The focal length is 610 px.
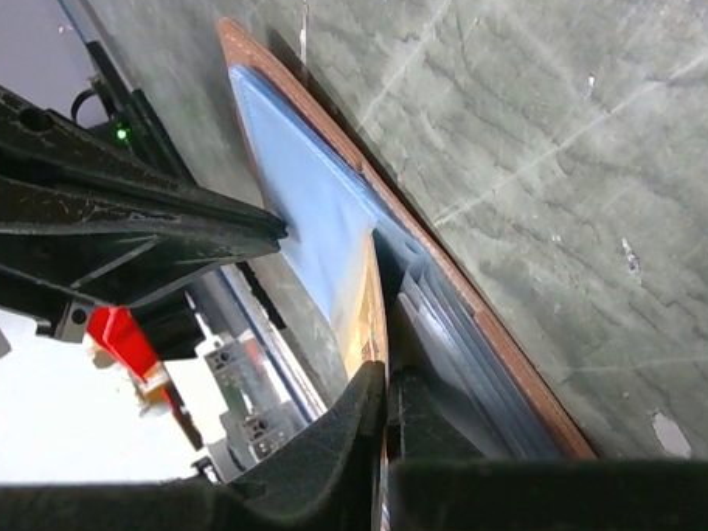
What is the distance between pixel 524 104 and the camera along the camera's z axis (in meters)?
0.088

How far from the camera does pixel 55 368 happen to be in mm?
3027

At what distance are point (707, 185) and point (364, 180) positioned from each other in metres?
0.086

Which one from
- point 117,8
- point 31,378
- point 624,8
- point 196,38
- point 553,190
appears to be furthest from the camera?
point 31,378

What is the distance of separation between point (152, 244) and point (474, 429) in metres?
0.131

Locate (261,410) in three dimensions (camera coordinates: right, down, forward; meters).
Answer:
(-0.125, 0.199, 0.843)

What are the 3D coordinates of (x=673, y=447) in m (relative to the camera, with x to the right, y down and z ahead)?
(0.050, 0.028, 0.089)

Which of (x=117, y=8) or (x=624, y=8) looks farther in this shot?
(x=117, y=8)

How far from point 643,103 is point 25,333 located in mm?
3446

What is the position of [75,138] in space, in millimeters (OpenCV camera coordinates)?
(-86, -39, 201)

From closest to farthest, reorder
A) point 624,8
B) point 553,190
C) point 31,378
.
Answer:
point 624,8, point 553,190, point 31,378

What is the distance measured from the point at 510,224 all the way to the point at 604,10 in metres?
0.042

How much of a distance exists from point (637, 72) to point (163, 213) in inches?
6.41

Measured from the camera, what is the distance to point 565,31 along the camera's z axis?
0.076 m

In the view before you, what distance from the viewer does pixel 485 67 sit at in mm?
93

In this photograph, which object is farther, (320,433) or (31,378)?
(31,378)

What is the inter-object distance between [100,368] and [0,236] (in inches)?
122.76

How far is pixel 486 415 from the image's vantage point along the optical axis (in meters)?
0.129

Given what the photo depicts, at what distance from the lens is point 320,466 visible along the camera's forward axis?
0.083 metres

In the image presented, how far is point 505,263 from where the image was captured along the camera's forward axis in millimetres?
111

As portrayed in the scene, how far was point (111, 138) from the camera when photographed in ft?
1.572

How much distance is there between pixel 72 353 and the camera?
308.8 centimetres

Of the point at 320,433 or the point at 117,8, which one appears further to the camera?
the point at 117,8
